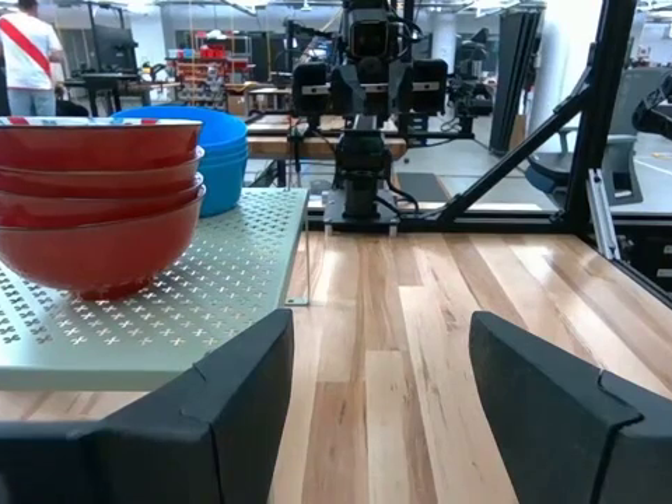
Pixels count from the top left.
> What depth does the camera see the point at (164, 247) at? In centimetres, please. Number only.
24.2
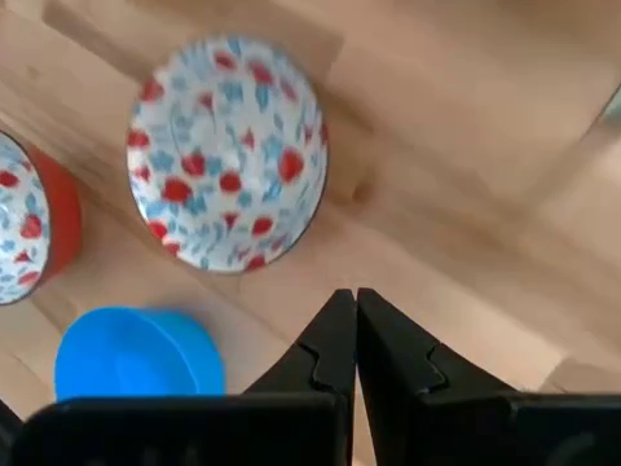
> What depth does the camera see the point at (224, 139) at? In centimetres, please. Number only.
26.4
